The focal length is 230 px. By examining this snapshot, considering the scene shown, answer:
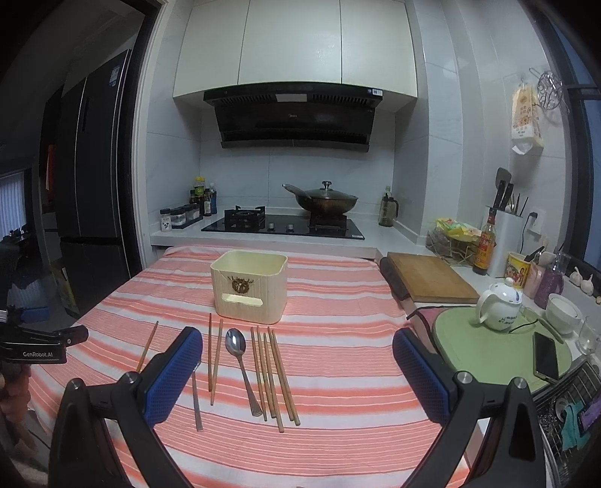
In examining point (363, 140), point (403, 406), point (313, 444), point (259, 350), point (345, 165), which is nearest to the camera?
point (313, 444)

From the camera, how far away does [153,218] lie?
952mm

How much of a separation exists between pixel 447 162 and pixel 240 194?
47.57 inches

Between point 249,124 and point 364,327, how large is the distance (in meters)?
1.18

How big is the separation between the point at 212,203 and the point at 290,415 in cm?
134.3

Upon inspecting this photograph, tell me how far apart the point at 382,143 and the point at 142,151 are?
132.4 cm

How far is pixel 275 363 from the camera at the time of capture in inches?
15.28

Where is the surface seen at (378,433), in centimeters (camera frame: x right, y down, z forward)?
(11.9, 25.3, 25.0)

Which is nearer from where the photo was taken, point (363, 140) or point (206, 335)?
point (206, 335)

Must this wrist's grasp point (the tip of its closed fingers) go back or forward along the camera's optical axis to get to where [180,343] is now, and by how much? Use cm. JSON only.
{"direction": "back", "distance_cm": 3.7}

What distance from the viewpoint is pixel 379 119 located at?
1.18 meters

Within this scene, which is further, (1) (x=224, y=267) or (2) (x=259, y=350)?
(1) (x=224, y=267)

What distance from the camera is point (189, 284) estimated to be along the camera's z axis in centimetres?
64.4

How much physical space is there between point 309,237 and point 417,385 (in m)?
0.89

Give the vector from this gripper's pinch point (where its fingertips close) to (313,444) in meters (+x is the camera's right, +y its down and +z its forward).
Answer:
(0.022, 0.216, 0.110)

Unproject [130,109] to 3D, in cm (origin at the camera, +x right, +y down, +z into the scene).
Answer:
(-73.8, -66.4, 65.7)

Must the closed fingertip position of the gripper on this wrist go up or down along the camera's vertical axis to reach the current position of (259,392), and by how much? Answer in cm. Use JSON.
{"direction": "down", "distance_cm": 17.8}

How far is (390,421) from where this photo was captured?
10.44 inches

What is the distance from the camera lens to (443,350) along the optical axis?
31.5 cm

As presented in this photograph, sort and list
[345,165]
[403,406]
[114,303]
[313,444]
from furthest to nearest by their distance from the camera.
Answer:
1. [345,165]
2. [114,303]
3. [403,406]
4. [313,444]

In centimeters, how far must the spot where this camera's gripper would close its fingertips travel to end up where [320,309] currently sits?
44.5

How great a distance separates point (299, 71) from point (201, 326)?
1105mm

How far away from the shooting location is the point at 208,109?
3.991 ft

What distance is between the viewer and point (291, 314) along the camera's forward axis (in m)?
0.54

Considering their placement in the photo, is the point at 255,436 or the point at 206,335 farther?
the point at 206,335

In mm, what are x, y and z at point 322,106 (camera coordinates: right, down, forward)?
(135, -800, 1014)

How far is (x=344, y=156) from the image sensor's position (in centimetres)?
129.1
